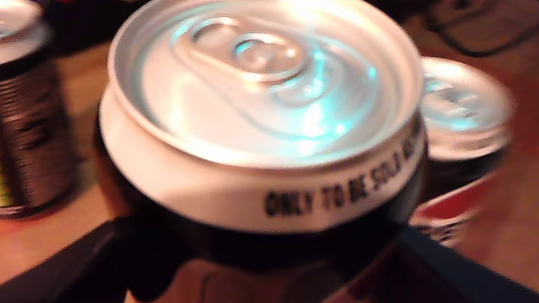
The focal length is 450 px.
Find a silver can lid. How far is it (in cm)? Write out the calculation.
Pixel: (249, 72)
Opposite edges: (108, 66), (422, 79)
Apparent size = √((422 − 108)² + (79 − 66)²) = 314 px
Real size ≈ 4.9 cm
Distance = focal length × real size ÷ apparent size = 450 × 4.9 ÷ 314 = 7.0 cm
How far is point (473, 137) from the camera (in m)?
0.19
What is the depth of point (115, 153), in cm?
6.8
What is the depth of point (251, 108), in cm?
6.5
